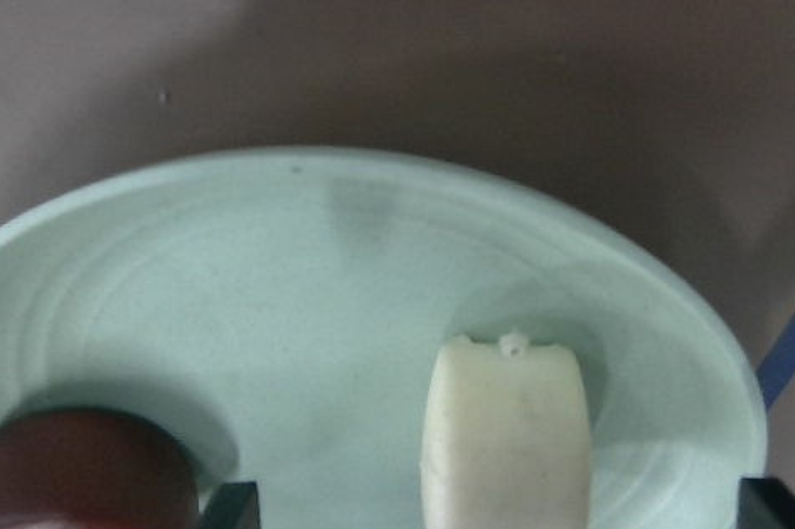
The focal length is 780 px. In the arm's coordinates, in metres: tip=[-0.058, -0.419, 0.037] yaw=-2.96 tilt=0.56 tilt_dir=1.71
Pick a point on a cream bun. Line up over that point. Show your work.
Cream bun: pixel (507, 455)
Spot straight below the gripper: (491, 481)
Error right in the picture: about 0.003 m
Error up in the picture: about 0.004 m
Picture right, in the arm's axes = (cos(yaw), sin(yaw)) = (cos(-2.96), sin(-2.96)) = (-0.984, -0.181)
Picture up, in the arm's axes = (-sin(yaw), cos(yaw)) = (0.181, -0.984)
Move = error right * picture right + error up * picture up = 0.003 * (-0.984, -0.181) + 0.004 * (0.181, -0.984) = (-0.002, -0.004) m
Target = tip + move = (-0.058, -0.419) + (-0.002, -0.004) = (-0.060, -0.423) m
Distance to move = sqrt((-0.002)^2 + (-0.004)^2) = 0.004 m
Lined up already (within 0.02 m)? 0.004 < 0.02, so yes
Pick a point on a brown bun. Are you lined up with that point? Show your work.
Brown bun: pixel (80, 502)
Spot straight below the gripper: (491, 481)
Error right in the picture: about -0.093 m
Error up in the picture: about -0.014 m
Picture right, in the arm's axes = (cos(yaw), sin(yaw)) = (cos(-2.96), sin(-2.96)) = (-0.984, -0.181)
Picture up, in the arm's axes = (-sin(yaw), cos(yaw)) = (0.181, -0.984)
Move = error right * picture right + error up * picture up = -0.093 * (-0.984, -0.181) + (-0.014) * (0.181, -0.984) = (0.089, 0.031) m
Target = tip + move = (-0.058, -0.419) + (0.089, 0.031) = (0.031, -0.388) m
Distance to move = sqrt(0.089^2 + 0.031^2) = 0.094 m
Lined up (within 0.02 m)? 0.094 >= 0.02, so no
